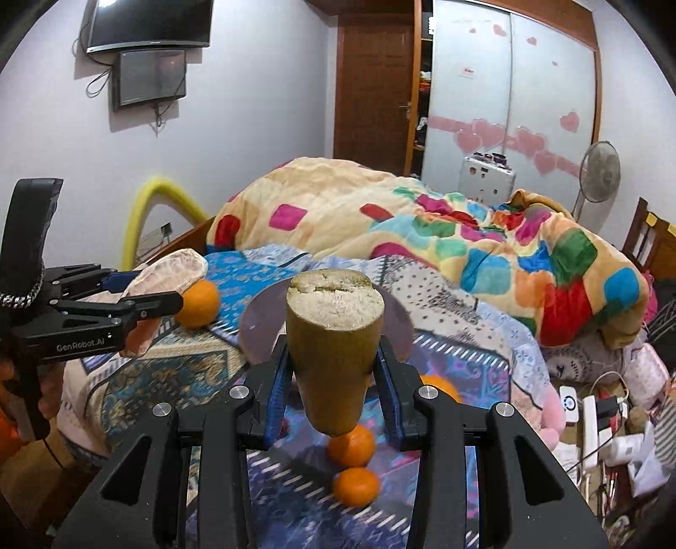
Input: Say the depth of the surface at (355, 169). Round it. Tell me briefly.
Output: 0.9m, roughly.
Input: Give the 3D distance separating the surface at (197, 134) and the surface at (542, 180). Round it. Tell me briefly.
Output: ~2.3m
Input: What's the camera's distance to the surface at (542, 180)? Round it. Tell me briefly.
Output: 1.4m.
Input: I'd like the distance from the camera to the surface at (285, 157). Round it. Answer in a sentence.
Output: It's about 2.0m away.
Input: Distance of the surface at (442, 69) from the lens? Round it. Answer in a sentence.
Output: It's about 1.3m away.
